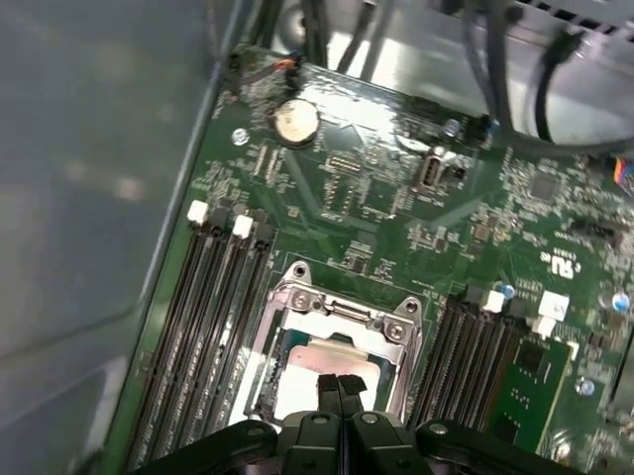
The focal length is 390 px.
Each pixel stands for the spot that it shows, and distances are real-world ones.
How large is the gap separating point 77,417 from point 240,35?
187 millimetres

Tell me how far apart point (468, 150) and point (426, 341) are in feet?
0.308

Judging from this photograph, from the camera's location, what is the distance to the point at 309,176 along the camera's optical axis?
0.187 m

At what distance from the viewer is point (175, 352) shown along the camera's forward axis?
0.185 meters

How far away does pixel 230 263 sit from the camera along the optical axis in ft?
0.603

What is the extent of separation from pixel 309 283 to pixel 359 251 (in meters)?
0.028

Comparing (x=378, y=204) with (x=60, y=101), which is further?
(x=378, y=204)

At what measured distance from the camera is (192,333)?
0.185 metres

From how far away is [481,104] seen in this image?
0.658 feet

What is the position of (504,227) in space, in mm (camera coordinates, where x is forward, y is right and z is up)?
(188, 91, 7)

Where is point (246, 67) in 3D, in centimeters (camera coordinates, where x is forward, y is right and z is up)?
(18.7, -3.3, 8.3)

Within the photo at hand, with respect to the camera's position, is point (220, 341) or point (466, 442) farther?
point (220, 341)

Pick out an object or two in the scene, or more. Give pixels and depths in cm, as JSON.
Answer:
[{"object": "motherboard", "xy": [376, 197], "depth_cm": 18.8}]

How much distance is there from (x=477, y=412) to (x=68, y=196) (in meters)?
0.188

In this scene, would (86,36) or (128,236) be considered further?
(128,236)

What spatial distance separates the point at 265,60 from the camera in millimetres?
187

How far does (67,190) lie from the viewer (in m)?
0.105

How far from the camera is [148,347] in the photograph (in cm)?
18.5
